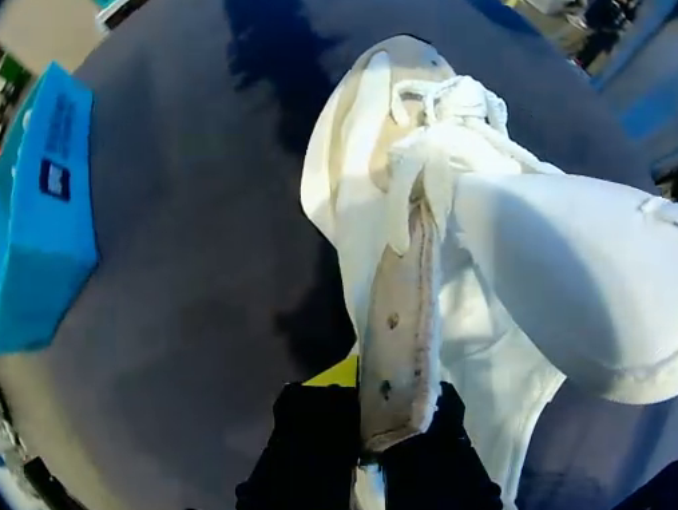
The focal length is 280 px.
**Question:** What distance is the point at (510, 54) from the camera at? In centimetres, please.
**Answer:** 22.0 cm

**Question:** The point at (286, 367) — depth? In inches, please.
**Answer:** 8.5 in

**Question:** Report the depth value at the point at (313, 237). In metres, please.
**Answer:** 0.223 m

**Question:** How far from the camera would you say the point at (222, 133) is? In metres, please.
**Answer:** 0.249 m

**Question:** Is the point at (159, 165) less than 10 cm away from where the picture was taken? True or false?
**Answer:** False

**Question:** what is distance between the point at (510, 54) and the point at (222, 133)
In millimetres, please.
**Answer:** 332 mm

